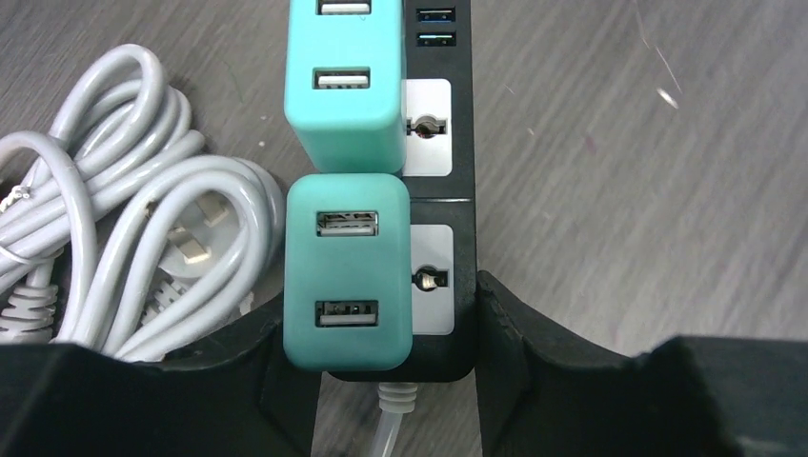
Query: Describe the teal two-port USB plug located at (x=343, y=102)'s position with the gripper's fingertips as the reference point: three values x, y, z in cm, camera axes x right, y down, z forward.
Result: (-1.1, -4.6, -6.0)
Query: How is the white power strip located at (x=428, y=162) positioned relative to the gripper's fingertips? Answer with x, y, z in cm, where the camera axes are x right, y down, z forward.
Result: (1.0, -3.9, -2.2)
